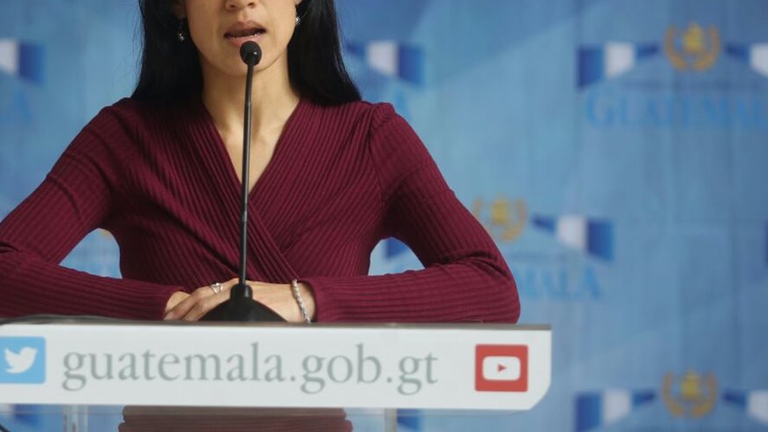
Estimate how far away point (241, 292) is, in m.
5.811
